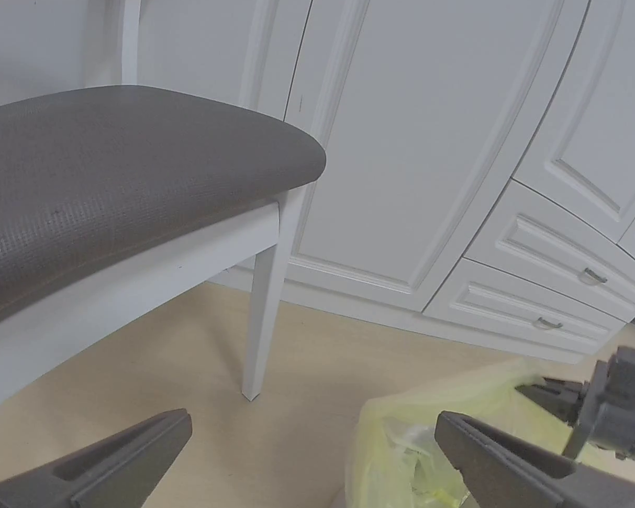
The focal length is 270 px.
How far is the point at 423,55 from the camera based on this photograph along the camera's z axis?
13.12 inches

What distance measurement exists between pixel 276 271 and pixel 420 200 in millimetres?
320

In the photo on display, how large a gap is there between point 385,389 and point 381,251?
29.7 centimetres

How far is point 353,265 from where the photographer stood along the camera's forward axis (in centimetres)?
56.6

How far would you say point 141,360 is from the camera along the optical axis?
43.5 centimetres

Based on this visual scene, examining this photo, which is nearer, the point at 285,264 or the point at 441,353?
the point at 285,264

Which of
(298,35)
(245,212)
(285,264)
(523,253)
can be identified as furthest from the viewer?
(523,253)

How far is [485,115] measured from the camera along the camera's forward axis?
1.206ft

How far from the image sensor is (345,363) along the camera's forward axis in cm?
56.1

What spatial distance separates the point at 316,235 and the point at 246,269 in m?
0.19

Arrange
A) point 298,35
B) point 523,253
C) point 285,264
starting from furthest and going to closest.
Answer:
1. point 523,253
2. point 298,35
3. point 285,264

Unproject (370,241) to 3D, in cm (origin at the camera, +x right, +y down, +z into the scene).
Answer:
(10.4, -2.5, 52.7)

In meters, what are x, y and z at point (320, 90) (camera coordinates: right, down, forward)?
(0.004, -0.247, 0.379)

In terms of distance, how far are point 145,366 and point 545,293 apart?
91.3 centimetres

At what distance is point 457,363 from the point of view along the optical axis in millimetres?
634

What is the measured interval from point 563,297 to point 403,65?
0.67 m

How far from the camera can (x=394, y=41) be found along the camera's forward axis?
0.33m

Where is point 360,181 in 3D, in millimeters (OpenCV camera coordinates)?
(74, -124, 459)

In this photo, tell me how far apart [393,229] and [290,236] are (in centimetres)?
30.6

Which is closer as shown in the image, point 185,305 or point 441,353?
point 185,305

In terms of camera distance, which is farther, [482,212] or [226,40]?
[482,212]

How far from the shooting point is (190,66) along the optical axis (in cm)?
36.1

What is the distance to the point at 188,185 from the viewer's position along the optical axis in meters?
0.11
